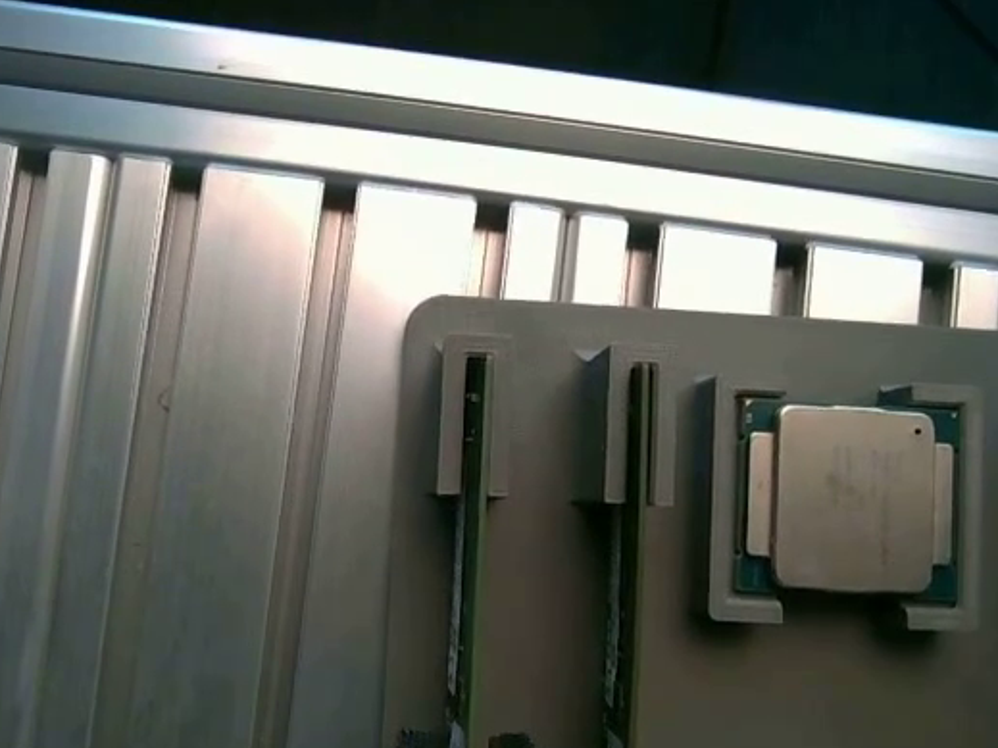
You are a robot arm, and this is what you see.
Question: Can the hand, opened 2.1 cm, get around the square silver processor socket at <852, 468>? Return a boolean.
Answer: false

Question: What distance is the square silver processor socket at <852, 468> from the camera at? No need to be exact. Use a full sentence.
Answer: Seen from the camera, the square silver processor socket at <852, 468> lies at a depth of 17 cm.

